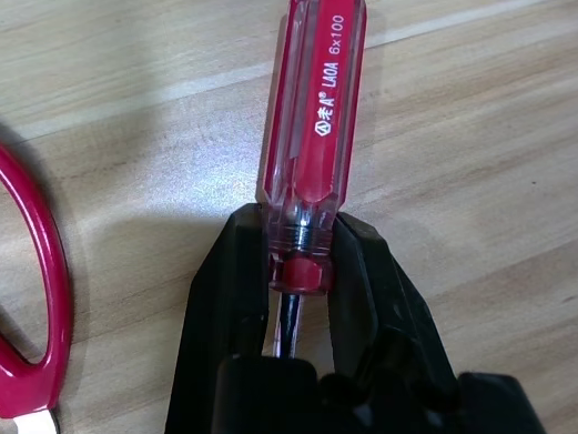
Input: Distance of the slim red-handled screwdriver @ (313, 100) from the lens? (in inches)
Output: 4.2 in
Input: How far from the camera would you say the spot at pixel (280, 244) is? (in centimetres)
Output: 10.9 cm
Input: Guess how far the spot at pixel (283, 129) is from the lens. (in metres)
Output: 0.109 m
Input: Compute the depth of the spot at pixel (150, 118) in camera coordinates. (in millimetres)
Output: 122 mm
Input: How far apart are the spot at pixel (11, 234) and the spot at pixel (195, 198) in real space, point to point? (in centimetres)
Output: 5.1 cm
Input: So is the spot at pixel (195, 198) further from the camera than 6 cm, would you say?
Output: yes
